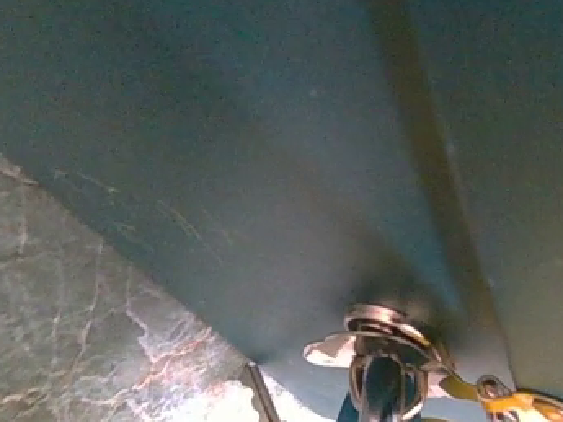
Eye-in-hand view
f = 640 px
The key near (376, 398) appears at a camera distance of 7 centimeters.
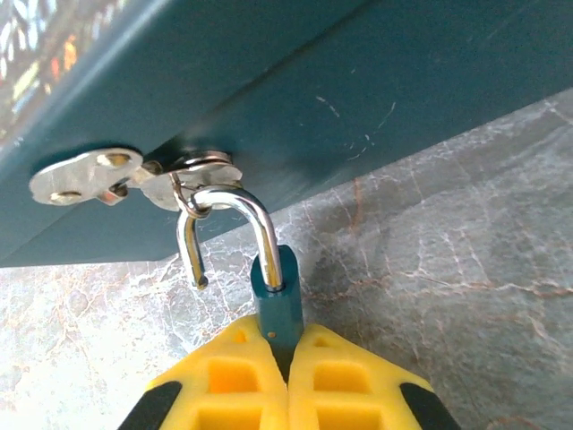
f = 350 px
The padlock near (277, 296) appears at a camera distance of 8 centimeters.
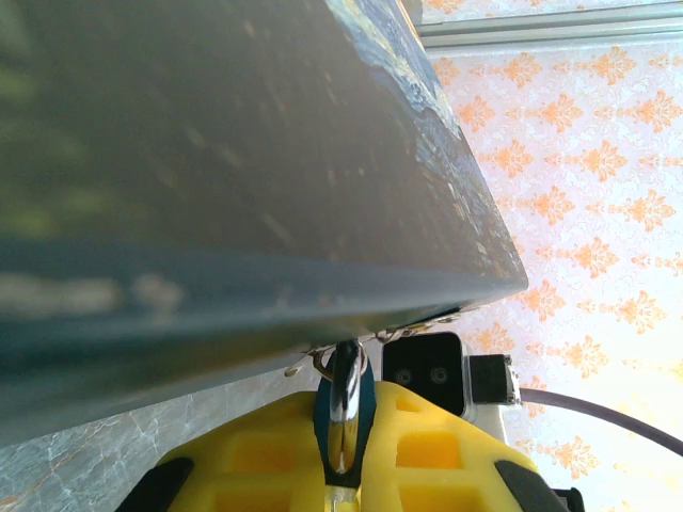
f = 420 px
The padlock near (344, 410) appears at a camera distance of 7 centimeters.
